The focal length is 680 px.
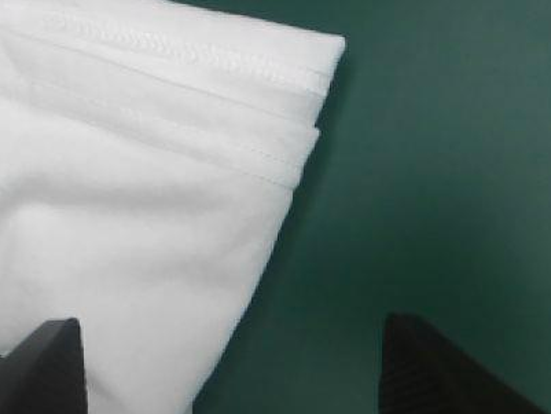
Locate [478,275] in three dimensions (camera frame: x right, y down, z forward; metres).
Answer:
(0.060, 0.020, 0.208)

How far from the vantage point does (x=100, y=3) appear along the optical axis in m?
0.220

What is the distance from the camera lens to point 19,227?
0.226 meters

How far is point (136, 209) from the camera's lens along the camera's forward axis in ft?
0.707

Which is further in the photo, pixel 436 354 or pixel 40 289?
pixel 40 289

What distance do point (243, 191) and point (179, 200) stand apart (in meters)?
0.021

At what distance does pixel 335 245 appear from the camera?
0.718ft

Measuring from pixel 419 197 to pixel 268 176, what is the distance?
0.047 metres

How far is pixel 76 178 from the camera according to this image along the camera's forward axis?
219 mm

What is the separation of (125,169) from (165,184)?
1.5cm

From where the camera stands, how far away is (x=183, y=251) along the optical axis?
0.698 feet

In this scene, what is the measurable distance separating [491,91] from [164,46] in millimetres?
101

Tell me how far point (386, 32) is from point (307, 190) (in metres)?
0.055

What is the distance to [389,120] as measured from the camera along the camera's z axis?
21.5cm

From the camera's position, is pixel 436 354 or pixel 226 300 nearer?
pixel 436 354

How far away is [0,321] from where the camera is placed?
0.230 meters

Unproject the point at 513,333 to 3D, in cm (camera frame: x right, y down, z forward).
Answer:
(6.8, 3.6, 20.5)

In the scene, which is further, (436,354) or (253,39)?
(253,39)

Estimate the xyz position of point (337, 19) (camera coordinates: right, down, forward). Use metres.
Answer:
(0.020, -0.060, 0.219)

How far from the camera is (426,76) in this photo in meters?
0.213

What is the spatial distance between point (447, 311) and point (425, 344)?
108 mm
